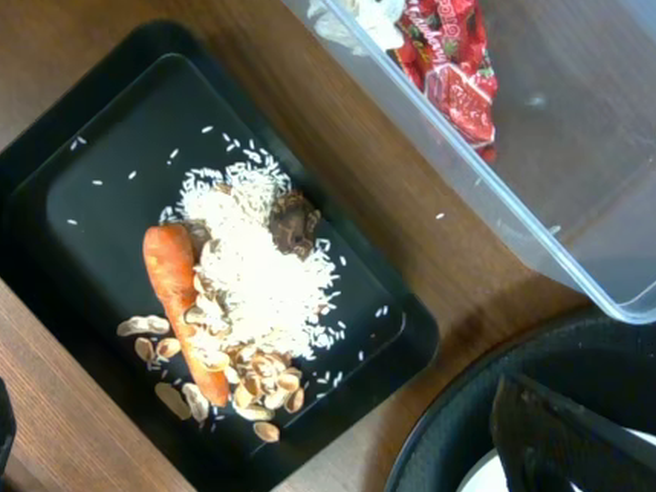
Prompt: Determine the physical width of the shallow black tray seen at x=57, y=226. Give it in millimetres.
Response: 193

Prompt: Give the true size of the shallow black tray seen at x=57, y=226 along its longest axis. Give it in millimetres.
Response: 282

